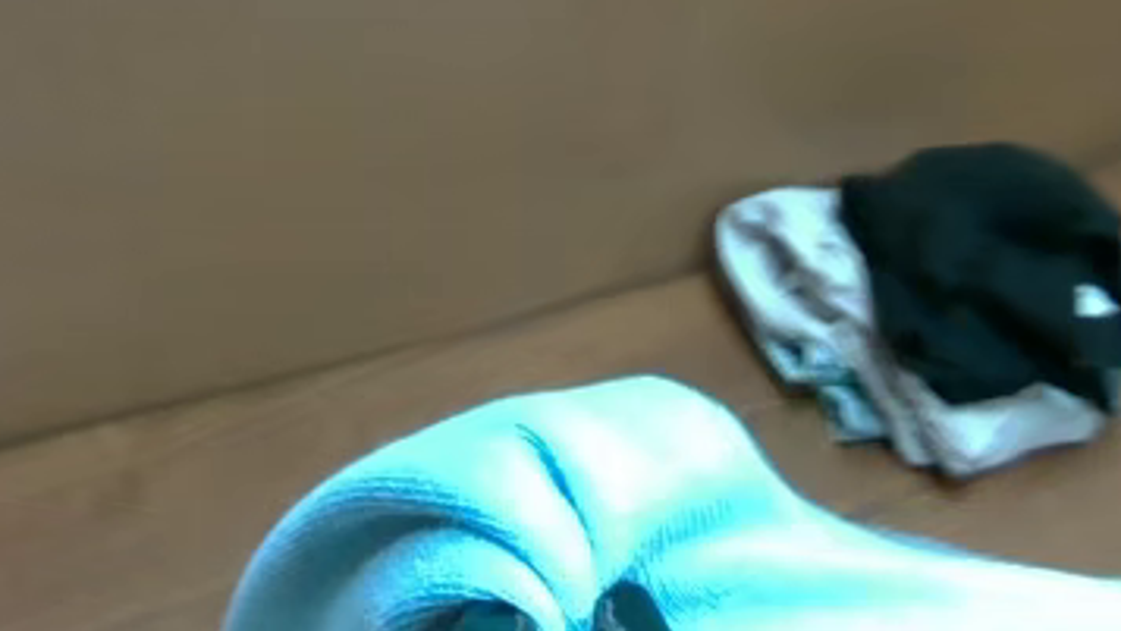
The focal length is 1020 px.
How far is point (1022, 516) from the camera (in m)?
0.76
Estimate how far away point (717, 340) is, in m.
0.86
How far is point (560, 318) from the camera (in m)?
0.87
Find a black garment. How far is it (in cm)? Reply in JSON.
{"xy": [981, 227], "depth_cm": 74.3}
